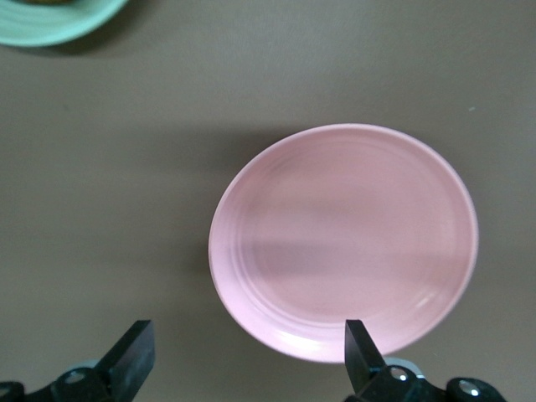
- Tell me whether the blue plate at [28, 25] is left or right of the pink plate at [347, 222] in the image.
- Left
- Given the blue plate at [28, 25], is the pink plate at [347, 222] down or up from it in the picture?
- Down
